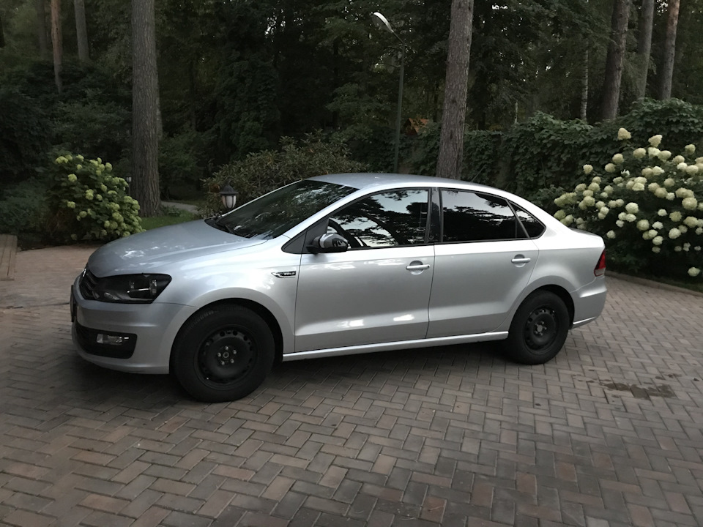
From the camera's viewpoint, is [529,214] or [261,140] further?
[261,140]

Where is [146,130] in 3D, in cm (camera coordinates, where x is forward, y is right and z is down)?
(1415, -491, -319)

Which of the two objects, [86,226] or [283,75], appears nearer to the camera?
[86,226]

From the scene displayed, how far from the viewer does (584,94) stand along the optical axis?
2473 centimetres

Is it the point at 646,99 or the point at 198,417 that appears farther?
the point at 646,99

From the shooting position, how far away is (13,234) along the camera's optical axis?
1061cm

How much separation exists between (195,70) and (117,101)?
12091 millimetres

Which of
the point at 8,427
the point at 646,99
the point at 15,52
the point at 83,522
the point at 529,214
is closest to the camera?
the point at 83,522

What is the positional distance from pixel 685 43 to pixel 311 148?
85.6ft

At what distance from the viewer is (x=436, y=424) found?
4.23 m

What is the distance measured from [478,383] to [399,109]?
13.4 m

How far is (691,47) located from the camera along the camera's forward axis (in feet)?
102

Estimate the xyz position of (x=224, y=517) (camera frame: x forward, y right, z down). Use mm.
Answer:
(3029, -653, 1308)

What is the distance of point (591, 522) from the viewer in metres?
3.16

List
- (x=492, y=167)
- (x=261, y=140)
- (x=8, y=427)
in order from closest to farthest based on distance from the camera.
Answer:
1. (x=8, y=427)
2. (x=492, y=167)
3. (x=261, y=140)

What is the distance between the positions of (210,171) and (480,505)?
30722mm

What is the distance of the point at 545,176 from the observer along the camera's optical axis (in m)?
14.3

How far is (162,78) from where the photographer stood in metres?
36.1

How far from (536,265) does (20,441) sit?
13.8 ft

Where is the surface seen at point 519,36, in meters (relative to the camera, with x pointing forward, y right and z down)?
(21.00, 5.99, -8.10)

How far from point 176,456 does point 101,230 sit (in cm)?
725

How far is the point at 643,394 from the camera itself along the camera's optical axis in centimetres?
503

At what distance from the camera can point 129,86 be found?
89.0ft
